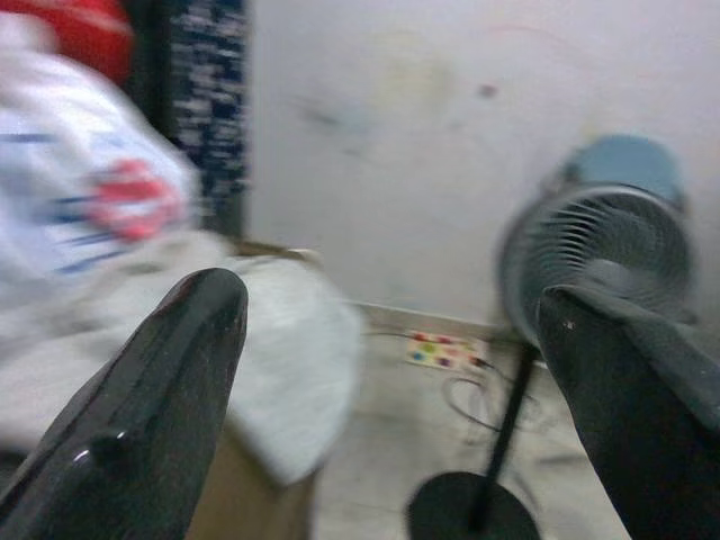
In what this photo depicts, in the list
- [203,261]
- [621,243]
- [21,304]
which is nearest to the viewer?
[21,304]

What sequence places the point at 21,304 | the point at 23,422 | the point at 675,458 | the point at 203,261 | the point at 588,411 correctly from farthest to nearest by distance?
the point at 203,261, the point at 21,304, the point at 23,422, the point at 588,411, the point at 675,458

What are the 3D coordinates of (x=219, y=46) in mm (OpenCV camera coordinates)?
(-340, -521, 1075)

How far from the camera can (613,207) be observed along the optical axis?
23.79 inches

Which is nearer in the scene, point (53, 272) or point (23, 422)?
point (23, 422)

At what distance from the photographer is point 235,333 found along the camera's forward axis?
0.09m

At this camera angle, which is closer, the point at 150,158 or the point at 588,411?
the point at 588,411

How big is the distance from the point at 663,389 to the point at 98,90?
50.2 cm

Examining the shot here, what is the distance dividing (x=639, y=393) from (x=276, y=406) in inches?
11.46

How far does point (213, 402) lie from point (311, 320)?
12.19 inches

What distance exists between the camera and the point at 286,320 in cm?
36.2

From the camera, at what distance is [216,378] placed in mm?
81

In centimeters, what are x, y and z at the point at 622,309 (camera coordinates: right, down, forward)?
(4.5, 0.7, 8.1)

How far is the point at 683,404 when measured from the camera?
0.198ft

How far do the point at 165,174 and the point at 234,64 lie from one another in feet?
2.79

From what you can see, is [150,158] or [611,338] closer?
[611,338]

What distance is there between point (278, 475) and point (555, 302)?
0.28 meters

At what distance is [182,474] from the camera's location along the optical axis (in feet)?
0.22

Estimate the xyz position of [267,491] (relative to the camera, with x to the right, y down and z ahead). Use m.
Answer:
(-0.072, 0.165, 0.339)

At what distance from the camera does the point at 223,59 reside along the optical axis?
3.598 feet

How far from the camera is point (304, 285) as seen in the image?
16.31 inches

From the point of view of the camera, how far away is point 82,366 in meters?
0.20
